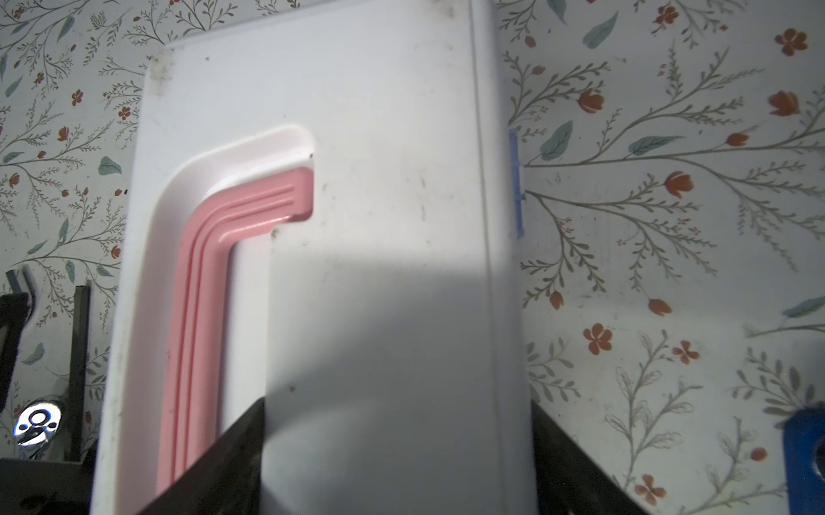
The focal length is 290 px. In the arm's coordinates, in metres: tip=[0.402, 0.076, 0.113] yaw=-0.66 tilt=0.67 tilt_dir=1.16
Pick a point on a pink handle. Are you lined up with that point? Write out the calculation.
Pink handle: pixel (242, 211)
Where the gripper would land if lowered straight down: (425, 359)
Gap right in the picture ~ -0.051 m
Gap up in the picture ~ 0.064 m
Picture right, in the arm's axes = (cos(yaw), sin(yaw)) = (cos(-0.66), sin(-0.66)) = (0.790, -0.613)
Picture up, in the arm's axes = (-sin(yaw), cos(yaw)) = (0.613, 0.790)
Move = gap right * picture right + gap up * picture up = -0.051 * (0.790, -0.613) + 0.064 * (0.613, 0.790) = (-0.001, 0.082) m
New position = tip + move = (0.402, 0.076) + (-0.001, 0.082) = (0.401, 0.158) m
Distance to move = sqrt((-0.001)**2 + 0.082**2) = 0.082 m
Lined up (within 0.02 m)? 0.082 >= 0.02, so no
